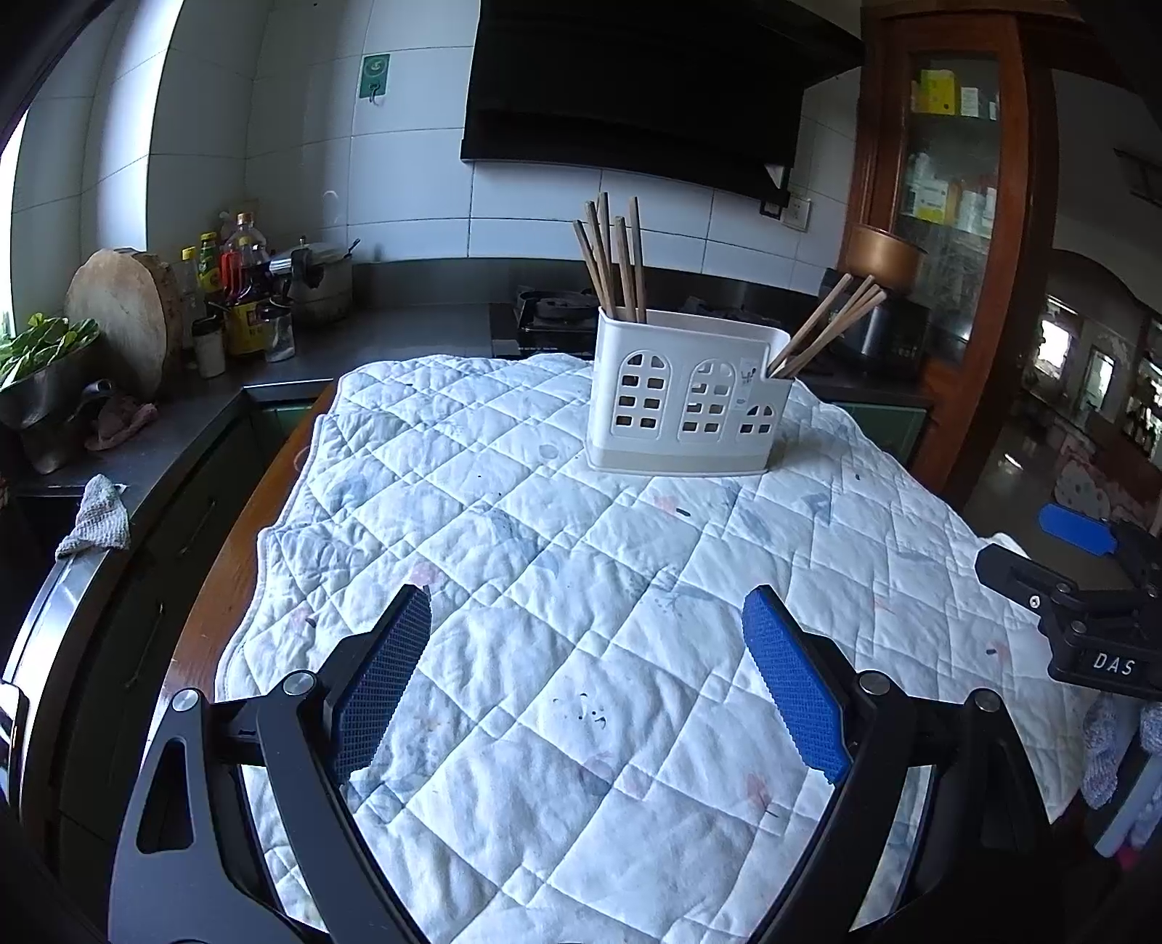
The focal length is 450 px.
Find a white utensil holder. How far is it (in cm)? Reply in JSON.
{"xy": [686, 396], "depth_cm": 38.7}
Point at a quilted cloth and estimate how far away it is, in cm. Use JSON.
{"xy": [581, 582], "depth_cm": 30.1}
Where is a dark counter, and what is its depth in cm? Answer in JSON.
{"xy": [407, 335], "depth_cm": 82.1}
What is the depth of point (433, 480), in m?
0.386
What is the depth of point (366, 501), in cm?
35.0
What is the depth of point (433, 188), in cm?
91.8
